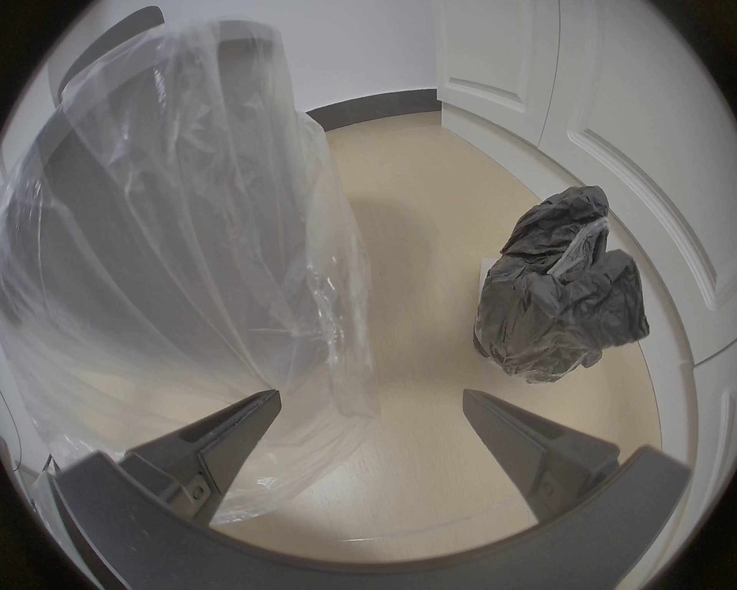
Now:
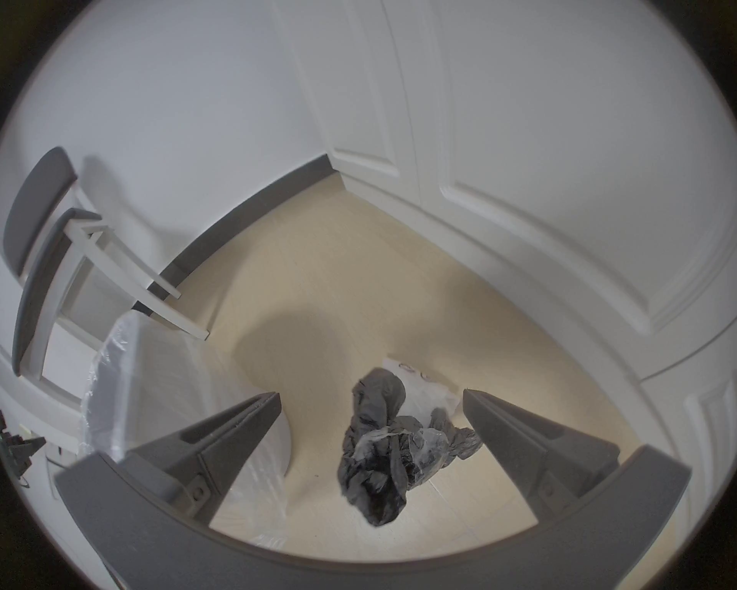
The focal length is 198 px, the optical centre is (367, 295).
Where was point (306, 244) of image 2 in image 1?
[394, 153]
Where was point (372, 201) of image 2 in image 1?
[472, 139]
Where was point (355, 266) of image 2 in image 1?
[450, 181]
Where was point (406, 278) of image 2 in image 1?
[505, 206]
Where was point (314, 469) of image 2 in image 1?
[358, 367]
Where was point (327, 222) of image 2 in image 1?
[420, 143]
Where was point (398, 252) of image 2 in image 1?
[497, 185]
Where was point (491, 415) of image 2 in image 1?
on the gripper
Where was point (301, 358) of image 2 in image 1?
[375, 241]
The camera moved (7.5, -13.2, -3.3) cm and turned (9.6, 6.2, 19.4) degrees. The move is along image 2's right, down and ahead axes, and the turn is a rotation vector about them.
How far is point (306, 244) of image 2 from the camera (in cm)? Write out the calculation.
Same point in image 1: (394, 153)
Lens distortion: too large to triangulate
Estimated depth ≈ 50.4 cm
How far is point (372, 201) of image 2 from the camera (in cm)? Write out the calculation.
Same point in image 1: (472, 139)
Lens distortion: too large to triangulate
Estimated depth ≈ 51.6 cm
